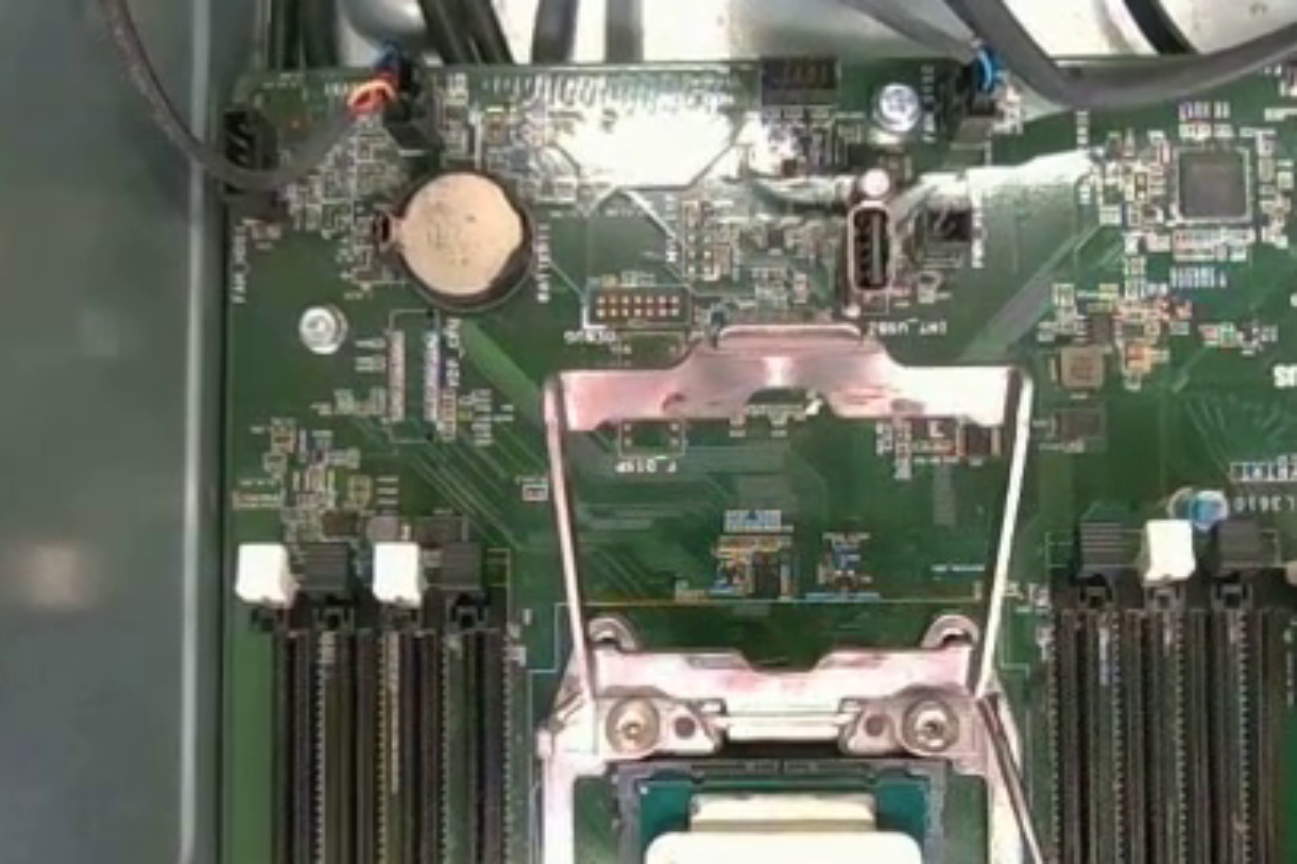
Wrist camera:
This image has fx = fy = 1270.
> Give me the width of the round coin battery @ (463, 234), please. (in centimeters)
2.3 centimeters.
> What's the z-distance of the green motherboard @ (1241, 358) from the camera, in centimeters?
20.5 centimeters.
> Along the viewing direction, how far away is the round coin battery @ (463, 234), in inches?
8.0 inches.
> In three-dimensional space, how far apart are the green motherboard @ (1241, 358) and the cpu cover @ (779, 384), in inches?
3.0 inches.
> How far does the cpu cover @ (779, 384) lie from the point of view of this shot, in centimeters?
19.4 centimeters.
